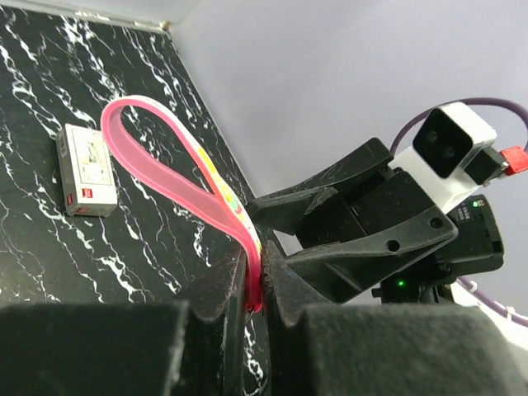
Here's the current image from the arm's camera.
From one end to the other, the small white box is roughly 12 cm.
